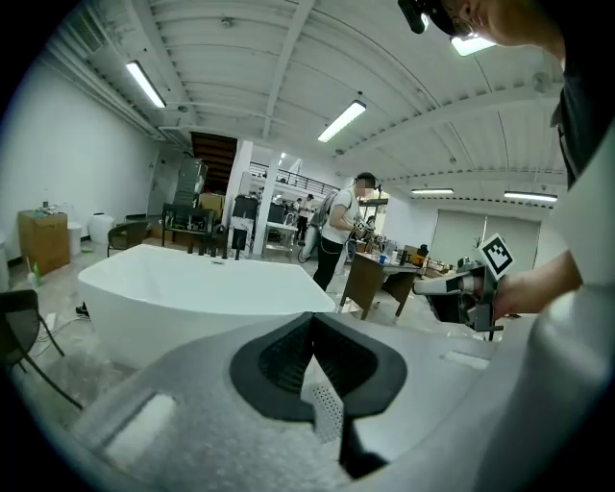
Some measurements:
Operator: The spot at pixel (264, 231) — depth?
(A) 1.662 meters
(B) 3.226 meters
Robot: B
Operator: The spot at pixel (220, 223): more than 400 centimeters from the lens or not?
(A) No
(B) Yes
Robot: A
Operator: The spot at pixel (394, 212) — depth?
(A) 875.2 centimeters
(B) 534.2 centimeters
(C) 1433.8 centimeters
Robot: B
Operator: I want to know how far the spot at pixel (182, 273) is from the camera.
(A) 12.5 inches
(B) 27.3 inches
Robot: B
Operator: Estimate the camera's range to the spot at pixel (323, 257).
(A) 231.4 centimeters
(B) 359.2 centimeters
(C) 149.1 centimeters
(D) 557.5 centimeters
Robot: C
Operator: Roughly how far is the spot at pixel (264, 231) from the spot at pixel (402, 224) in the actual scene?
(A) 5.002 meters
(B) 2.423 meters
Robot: A
